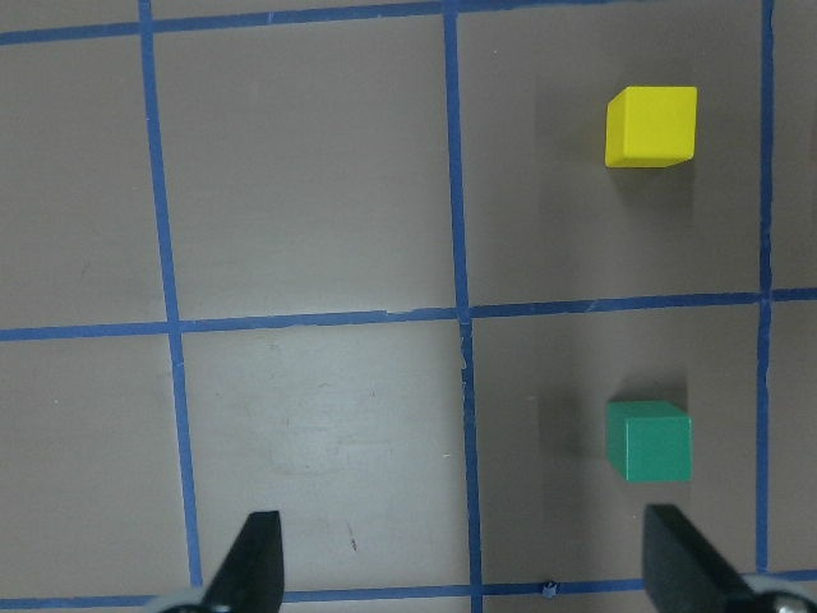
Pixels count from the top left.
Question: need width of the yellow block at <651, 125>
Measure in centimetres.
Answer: Around 6.4 centimeters across.

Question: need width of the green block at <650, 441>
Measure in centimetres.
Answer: Around 6.3 centimeters across.

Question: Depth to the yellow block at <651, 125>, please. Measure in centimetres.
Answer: That's 41.7 centimeters.

